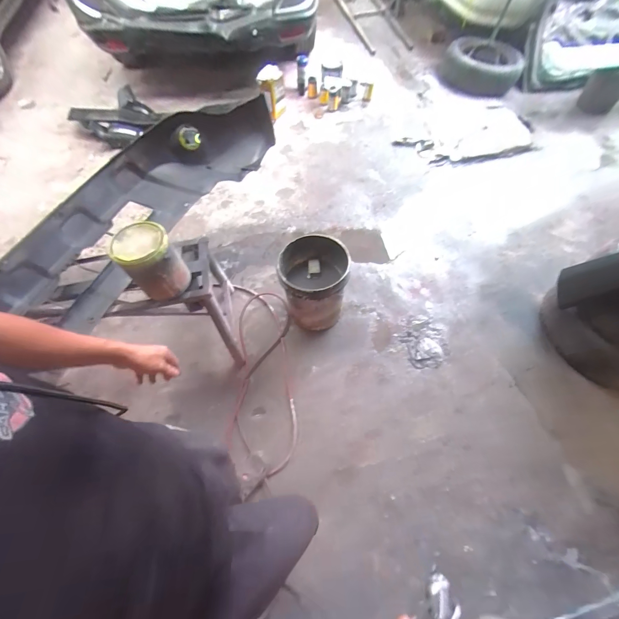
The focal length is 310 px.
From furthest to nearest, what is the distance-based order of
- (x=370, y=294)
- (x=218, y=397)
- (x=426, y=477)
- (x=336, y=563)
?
(x=370, y=294), (x=218, y=397), (x=426, y=477), (x=336, y=563)

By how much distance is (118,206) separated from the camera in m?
1.192

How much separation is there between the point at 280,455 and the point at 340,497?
26.6cm

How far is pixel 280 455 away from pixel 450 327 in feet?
3.121

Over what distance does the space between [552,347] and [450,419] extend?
625 mm

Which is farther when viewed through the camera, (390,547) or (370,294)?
(370,294)

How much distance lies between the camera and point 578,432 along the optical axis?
3.950ft

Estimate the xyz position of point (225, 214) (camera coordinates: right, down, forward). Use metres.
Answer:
(-0.502, -0.571, 1.870)

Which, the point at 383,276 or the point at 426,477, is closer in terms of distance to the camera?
the point at 426,477

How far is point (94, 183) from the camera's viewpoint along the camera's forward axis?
1208 millimetres

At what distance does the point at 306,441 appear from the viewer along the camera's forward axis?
1.238 meters

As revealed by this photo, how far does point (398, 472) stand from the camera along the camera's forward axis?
1.189m

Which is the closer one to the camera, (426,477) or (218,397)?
(426,477)

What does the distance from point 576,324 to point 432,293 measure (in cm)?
57.4

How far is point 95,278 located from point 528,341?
1786 mm

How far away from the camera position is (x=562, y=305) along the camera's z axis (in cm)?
130.3

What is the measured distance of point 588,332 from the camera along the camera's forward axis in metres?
1.261

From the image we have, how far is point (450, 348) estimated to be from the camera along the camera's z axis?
1407mm

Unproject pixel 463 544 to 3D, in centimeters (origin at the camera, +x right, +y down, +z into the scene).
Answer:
(52.6, 80.4, 106.8)

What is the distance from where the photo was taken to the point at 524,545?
105.3 centimetres

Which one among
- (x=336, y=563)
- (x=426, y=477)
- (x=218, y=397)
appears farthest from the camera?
(x=218, y=397)

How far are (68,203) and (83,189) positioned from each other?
3.86 inches

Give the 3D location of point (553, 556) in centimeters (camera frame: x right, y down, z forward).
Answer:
(81.1, 82.0, 103.9)
